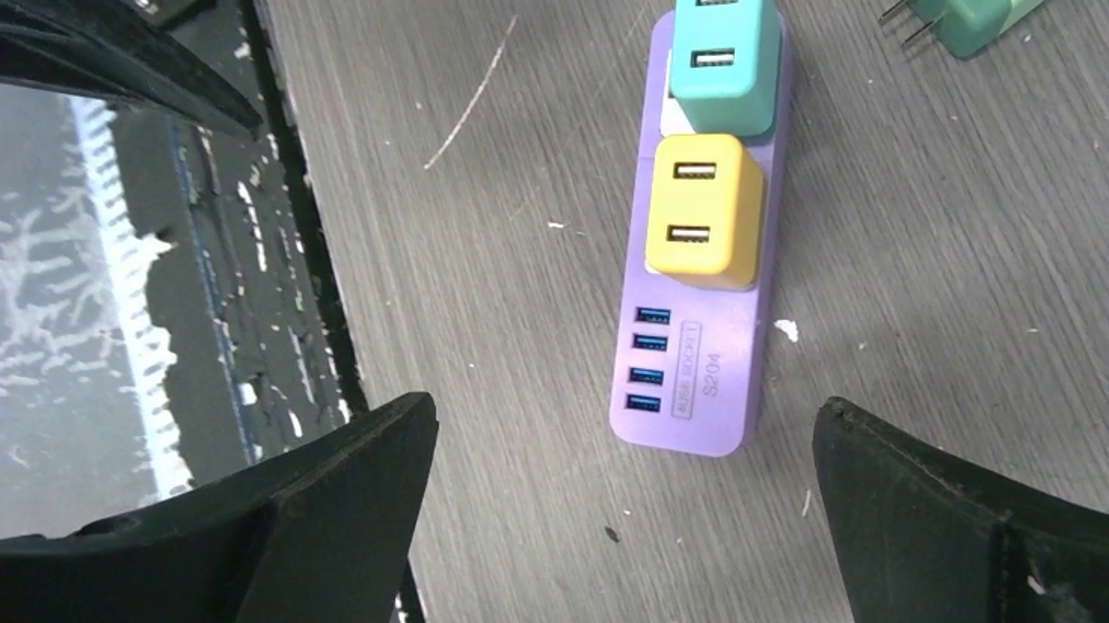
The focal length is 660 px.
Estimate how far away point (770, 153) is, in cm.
22.1
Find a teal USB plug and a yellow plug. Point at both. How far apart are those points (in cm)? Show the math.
Teal USB plug: pixel (726, 47), depth ≈ 18.1 cm
Yellow plug: pixel (708, 175), depth ≈ 18.2 cm
Difference in the image plane ≈ 3.6 cm
Depth difference = 18.2 - 18.1 = 0.1 cm
Distance = sqrt(difference in the image plane^2 + depth difference^2) = sqrt(3.6^2 + 0.1^2) = 3.6 cm
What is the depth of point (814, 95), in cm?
24.8
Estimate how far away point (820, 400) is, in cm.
24.2
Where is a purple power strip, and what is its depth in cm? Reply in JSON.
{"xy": [708, 364], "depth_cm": 22.4}
